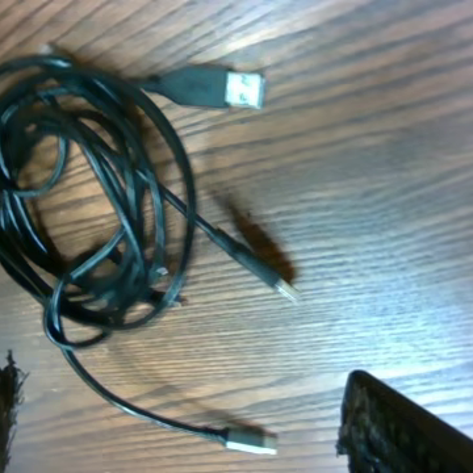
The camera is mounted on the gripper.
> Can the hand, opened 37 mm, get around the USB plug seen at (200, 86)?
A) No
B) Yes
B
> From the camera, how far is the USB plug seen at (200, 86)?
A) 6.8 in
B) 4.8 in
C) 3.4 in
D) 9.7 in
A
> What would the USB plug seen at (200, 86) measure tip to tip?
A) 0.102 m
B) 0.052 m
B
